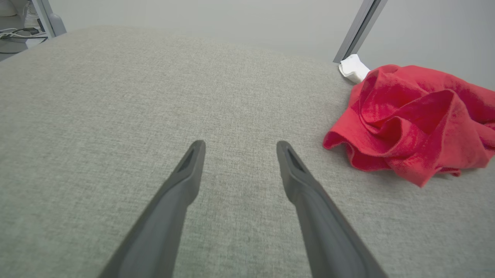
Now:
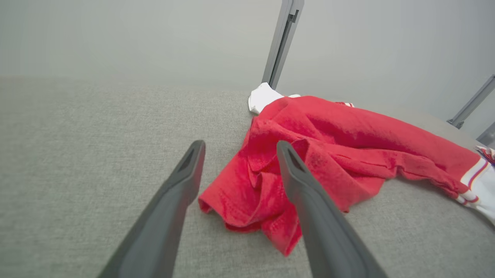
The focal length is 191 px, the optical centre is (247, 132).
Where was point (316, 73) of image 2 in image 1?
[396, 56]
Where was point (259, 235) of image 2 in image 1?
[377, 175]
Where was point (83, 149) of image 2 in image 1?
[213, 84]
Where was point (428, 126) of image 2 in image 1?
out of view
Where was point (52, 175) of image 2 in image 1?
[196, 98]
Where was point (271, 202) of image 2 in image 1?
[410, 140]
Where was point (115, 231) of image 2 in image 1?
[257, 145]
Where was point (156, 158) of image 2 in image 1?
[272, 100]
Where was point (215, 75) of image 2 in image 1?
[287, 48]
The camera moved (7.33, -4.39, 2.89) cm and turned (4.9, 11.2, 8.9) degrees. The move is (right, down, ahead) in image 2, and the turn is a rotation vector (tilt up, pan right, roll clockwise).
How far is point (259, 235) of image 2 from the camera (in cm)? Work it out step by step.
Same point in image 1: (377, 175)
Lens distortion: small
Corrected for the turn = (377, 175) rotated by (-4.9, -11.2, -8.9) degrees = (336, 171)
Parallax in x = 336 - 259 = 77 px
Pixels from centre = 336 - 247 = 89 px
Depth = (focal length × move right - pixels from centre × move ahead) / parallax = (191 × 7.33 - 89 × 2.89) / 77 = (1400.03 - 257.21) / 77 = 1142.82 / 77 = 14.8 cm
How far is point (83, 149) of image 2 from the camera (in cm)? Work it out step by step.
Same point in image 1: (213, 84)
Lens distortion: too large to triangulate
Depth ≈ 18.2 cm
